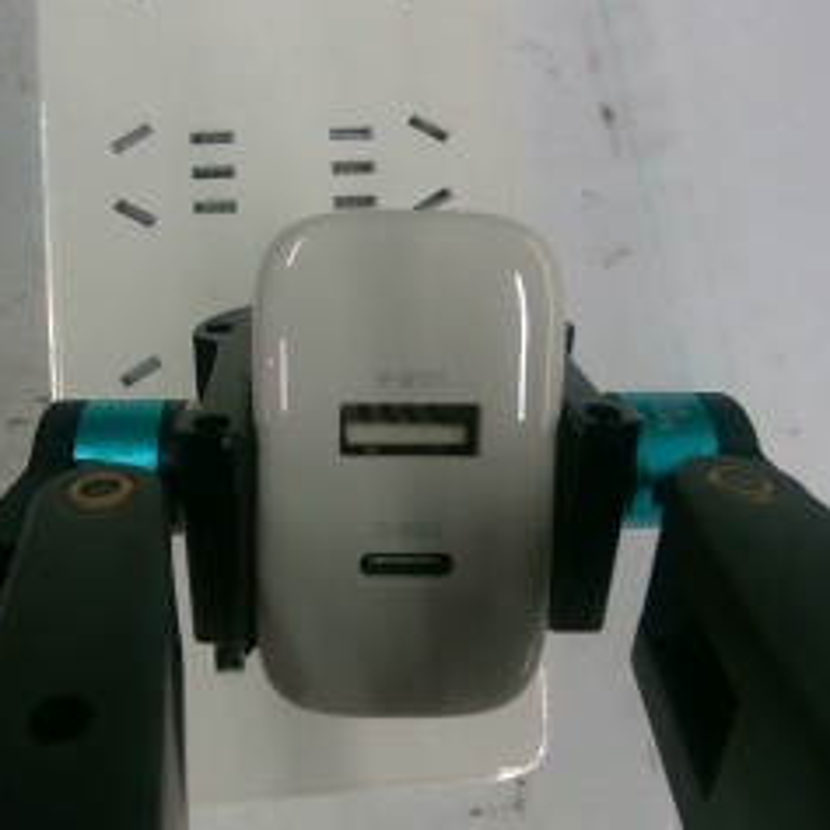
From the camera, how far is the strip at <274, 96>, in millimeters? 137 millimeters from the camera.
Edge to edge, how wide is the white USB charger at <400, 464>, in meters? roughly 0.033 meters
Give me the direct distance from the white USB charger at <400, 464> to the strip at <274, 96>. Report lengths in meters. approx 0.083 meters
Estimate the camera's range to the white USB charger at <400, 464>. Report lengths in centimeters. It's about 8.5 centimeters away.
